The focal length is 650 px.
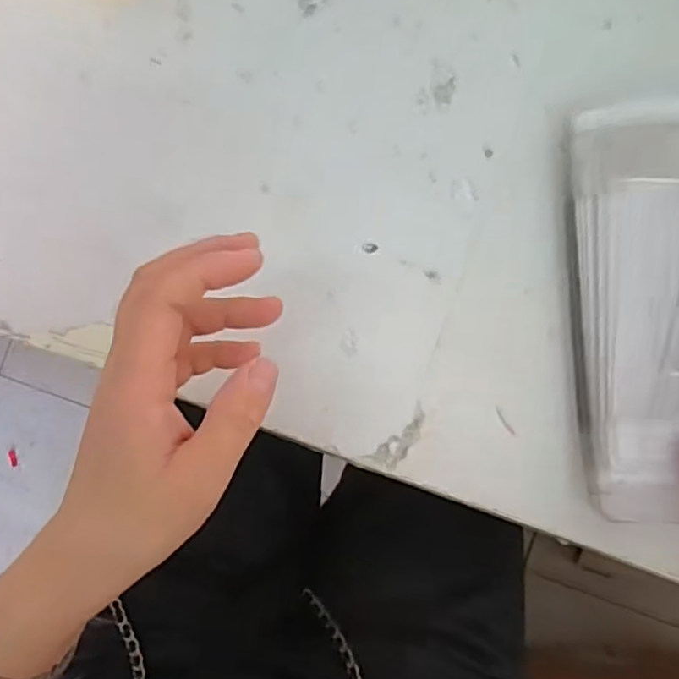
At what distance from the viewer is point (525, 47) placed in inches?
15.80

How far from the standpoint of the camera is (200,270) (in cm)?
23.5

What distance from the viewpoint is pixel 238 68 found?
37.9 centimetres

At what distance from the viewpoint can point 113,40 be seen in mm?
373

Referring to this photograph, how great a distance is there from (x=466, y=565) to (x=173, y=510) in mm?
326

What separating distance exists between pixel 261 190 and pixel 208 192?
0.097ft

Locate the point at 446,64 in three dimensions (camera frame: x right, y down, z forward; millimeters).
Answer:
(50, -147, 395)

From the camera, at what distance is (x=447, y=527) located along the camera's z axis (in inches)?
19.43

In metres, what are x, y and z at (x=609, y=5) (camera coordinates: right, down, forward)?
(0.133, -0.174, 0.409)

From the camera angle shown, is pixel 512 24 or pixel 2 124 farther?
pixel 512 24

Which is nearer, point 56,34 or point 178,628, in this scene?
point 56,34

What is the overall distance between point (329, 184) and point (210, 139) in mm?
71

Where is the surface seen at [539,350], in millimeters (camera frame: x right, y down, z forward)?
(96, 8, 368)

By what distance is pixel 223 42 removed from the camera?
0.381 m

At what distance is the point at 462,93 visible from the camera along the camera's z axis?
393 millimetres

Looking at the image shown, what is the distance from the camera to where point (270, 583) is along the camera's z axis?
502 millimetres

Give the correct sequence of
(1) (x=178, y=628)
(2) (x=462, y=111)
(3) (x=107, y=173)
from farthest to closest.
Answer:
(1) (x=178, y=628) > (2) (x=462, y=111) > (3) (x=107, y=173)

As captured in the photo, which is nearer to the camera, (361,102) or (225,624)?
(361,102)

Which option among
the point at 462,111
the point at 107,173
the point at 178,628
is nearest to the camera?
the point at 107,173

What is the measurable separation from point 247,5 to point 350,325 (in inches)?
7.60

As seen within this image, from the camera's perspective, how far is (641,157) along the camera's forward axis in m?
0.372

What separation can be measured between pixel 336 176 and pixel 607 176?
0.431 feet

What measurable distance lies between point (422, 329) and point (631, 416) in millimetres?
104
